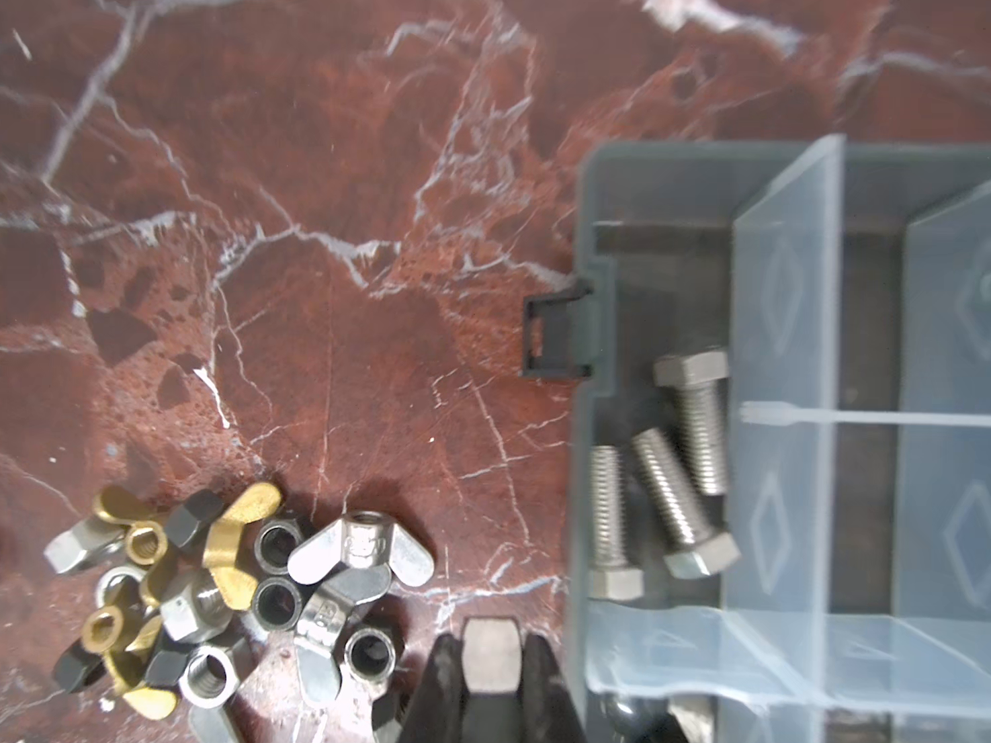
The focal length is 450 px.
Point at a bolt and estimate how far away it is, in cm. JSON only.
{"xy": [692, 374], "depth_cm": 15.7}
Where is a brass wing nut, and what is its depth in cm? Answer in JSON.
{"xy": [257, 503], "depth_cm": 18.3}
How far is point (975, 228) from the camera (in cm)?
14.8
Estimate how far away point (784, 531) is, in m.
0.139
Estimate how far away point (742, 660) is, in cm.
14.0
